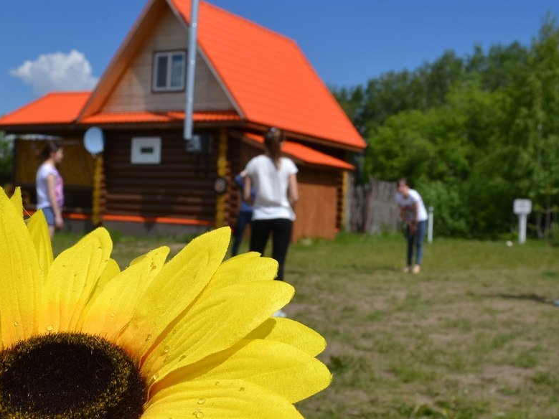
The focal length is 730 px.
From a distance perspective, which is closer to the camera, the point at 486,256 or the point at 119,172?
the point at 486,256

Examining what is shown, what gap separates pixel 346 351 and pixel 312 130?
15.9m

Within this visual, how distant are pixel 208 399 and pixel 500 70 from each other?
76.1 m

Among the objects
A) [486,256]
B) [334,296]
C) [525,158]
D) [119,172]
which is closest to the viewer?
[334,296]

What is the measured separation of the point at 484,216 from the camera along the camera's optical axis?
103ft

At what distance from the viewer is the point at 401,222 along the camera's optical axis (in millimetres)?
28275

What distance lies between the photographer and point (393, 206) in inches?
1115

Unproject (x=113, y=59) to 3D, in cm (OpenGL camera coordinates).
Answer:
(-477, 430, -2108)

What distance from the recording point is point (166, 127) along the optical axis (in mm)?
20273

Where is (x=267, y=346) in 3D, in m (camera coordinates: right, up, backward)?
(-0.01, -0.10, -0.53)

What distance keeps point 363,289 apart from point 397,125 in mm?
45586

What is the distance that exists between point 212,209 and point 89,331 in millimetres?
19442

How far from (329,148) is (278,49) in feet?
12.7

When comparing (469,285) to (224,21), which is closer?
(469,285)

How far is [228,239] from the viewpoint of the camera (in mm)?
559

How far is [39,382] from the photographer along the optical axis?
50cm

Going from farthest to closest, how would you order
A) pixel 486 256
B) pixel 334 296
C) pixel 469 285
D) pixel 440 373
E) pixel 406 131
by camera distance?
pixel 406 131 > pixel 486 256 > pixel 469 285 > pixel 334 296 > pixel 440 373

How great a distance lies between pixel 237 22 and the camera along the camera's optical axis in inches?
928

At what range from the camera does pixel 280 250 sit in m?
6.82

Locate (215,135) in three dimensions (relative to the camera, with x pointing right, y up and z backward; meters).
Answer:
(-1.74, 2.02, -19.95)

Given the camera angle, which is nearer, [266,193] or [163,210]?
[266,193]

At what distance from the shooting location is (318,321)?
24.6 ft

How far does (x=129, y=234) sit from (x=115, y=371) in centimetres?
2100
